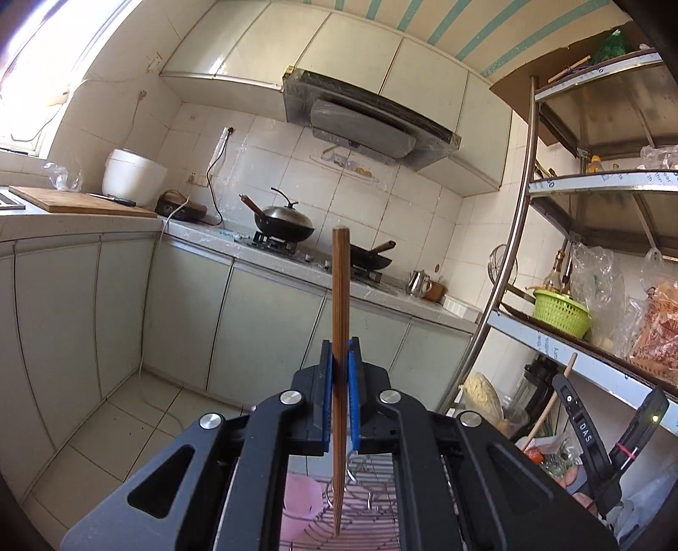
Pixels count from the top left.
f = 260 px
For this image, is the slender wooden chopstick seen at [340, 297] less than 0.23 meters away from the camera?
[A] Yes [B] No
A
What's the z-distance of point [497, 196] from the camera?
[A] 2.198 meters [B] 3.816 meters [C] 1.266 meters [D] 6.626 meters
C
Tell me if point [383, 358] is farther away than point [344, 277].
[A] Yes [B] No
A
depth from camera for point [264, 139]
[A] 1.964 meters [B] 1.402 meters [C] 3.851 meters [D] 2.750 meters
B
Between the slender wooden chopstick seen at [340, 297] and point [379, 149], how far is it?
[A] 1.563 meters [B] 2.565 meters
A
Between point [379, 149] and point [191, 369], which is at greater depth?
[A] point [191, 369] [B] point [379, 149]
B
I need to know if point [122, 341] is closer than 0.55 meters to the camera.
[A] Yes [B] No
B
